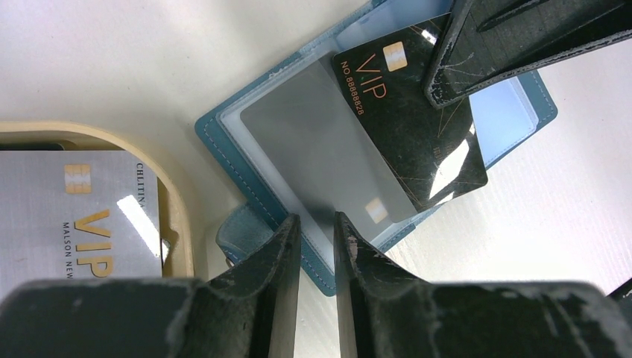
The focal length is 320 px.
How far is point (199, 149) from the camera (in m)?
0.14
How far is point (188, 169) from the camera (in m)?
0.14
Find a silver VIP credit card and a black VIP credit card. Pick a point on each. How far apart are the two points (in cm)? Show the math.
Silver VIP credit card: pixel (80, 233), depth ≈ 12.2 cm
Black VIP credit card: pixel (422, 136), depth ≈ 15.2 cm
Offset across the image ≈ 14.6 cm
Depth offset = 15.2 - 12.2 = 3.0 cm
Total distance = √(offset across the image² + depth offset²) = √(14.6² + 3.0²) = 14.9 cm
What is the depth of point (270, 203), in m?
0.14
